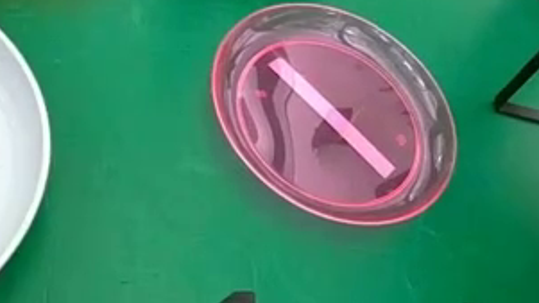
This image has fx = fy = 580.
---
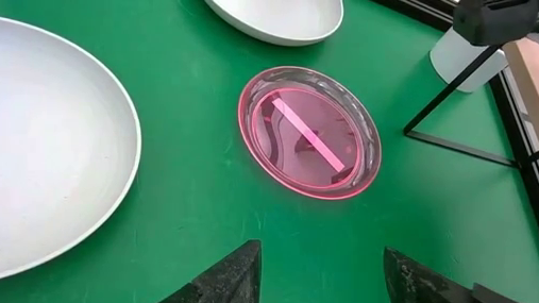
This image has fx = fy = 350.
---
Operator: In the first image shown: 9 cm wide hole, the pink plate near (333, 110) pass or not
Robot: no
